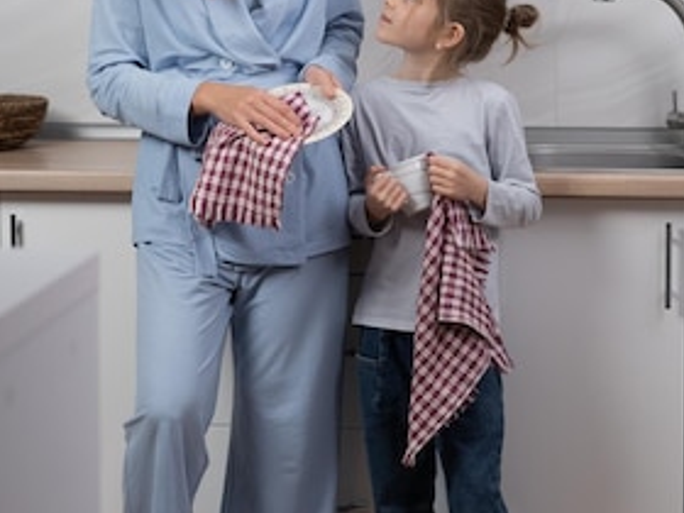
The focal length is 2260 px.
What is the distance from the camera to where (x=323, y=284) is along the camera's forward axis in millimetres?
3362

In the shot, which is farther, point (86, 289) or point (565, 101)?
point (565, 101)

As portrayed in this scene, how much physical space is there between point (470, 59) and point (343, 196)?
0.97 ft

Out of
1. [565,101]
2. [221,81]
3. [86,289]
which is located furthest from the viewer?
[565,101]

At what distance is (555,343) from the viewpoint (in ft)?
11.6

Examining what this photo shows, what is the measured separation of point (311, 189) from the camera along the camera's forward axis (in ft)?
10.8

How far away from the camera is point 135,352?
3576mm

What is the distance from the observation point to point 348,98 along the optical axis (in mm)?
3165

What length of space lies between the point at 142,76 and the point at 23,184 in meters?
0.41

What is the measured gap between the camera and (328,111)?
10.4 ft

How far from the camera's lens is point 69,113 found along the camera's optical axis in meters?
4.04

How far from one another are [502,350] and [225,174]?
20.3 inches

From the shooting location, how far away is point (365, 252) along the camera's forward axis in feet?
11.7

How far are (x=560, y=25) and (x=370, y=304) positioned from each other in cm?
80

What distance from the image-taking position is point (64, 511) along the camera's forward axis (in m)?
1.84

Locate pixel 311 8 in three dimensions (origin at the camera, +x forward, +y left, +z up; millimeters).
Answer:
(3304, 45, 363)

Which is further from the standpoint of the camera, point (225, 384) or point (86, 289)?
point (225, 384)

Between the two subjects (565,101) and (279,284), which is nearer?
(279,284)

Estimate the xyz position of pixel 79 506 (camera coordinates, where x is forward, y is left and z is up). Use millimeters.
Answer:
(1890, 217, -207)

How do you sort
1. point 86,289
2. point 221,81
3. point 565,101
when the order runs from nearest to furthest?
point 86,289 < point 221,81 < point 565,101

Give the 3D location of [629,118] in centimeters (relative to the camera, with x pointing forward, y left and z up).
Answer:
(395, -50, 24)

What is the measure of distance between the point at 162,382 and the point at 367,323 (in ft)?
1.08

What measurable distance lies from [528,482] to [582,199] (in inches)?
18.4
